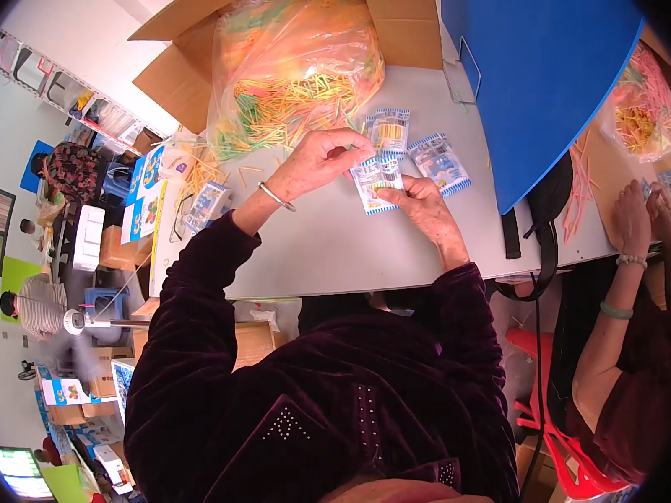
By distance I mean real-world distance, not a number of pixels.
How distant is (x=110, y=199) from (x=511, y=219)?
2.789 meters

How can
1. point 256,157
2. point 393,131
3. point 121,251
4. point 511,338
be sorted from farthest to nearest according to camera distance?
1. point 121,251
2. point 511,338
3. point 256,157
4. point 393,131

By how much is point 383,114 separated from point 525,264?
35.8cm

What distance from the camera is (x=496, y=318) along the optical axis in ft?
2.798

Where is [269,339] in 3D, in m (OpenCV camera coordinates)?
(-0.173, 0.234, 0.635)

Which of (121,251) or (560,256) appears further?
(121,251)

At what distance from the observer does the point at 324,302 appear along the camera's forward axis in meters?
0.657

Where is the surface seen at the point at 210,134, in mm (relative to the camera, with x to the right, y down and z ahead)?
(-294, -279, 511)

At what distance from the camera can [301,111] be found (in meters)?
0.488

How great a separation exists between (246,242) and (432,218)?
0.260 m

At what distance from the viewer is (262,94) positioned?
50.7 cm

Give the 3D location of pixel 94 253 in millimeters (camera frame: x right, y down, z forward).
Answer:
(-1684, 15, 1213)

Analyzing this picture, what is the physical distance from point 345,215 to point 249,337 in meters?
0.416

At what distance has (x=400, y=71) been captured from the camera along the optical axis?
44.7 cm

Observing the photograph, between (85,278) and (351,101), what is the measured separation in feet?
7.182

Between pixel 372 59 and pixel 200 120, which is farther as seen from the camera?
pixel 200 120

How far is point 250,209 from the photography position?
29.5 cm

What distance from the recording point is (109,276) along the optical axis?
1.703 meters

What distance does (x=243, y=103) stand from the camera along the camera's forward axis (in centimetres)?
50.0

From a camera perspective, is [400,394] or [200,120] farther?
[200,120]

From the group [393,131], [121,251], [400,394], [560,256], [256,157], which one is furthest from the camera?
[121,251]

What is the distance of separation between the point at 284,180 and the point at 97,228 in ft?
6.482

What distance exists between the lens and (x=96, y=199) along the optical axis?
1.395 m
